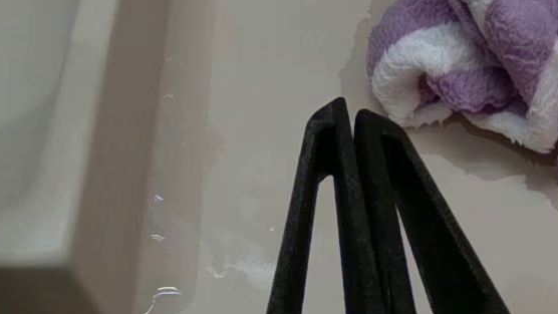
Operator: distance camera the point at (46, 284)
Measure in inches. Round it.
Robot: 7 inches
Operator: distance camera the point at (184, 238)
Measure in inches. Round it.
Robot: 10 inches
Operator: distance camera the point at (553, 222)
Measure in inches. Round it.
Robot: 9 inches
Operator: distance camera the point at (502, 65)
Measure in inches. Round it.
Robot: 9 inches
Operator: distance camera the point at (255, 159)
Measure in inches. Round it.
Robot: 10 inches
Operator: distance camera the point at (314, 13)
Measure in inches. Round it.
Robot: 12 inches
